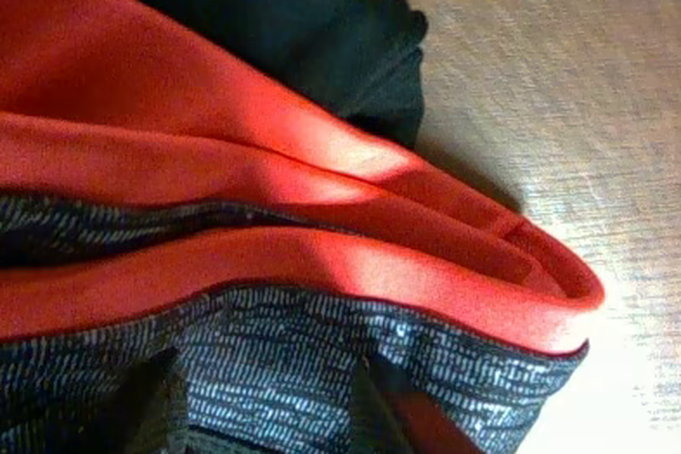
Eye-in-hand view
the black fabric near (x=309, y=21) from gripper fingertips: 6.4 cm
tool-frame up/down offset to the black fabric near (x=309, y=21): up 5.4 cm
